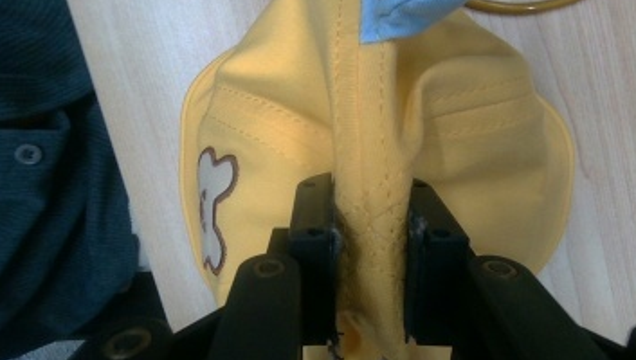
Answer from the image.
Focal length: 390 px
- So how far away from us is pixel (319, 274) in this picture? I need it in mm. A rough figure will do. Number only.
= 78
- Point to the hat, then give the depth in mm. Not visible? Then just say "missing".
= (373, 108), 85 millimetres
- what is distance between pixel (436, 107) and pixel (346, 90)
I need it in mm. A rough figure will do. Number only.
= 33
